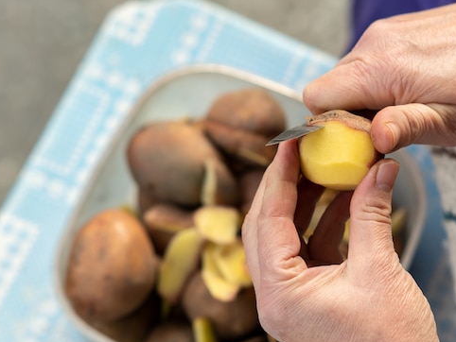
- Tell me the width of the yellow peeled potato @ 338,150 in the real world.
- About 4.3 centimeters, judging by the image.
- I want to know how far the yellow peeled potato @ 338,150 is from the paring knife @ 293,133.
- I'd say 2.7 centimeters.
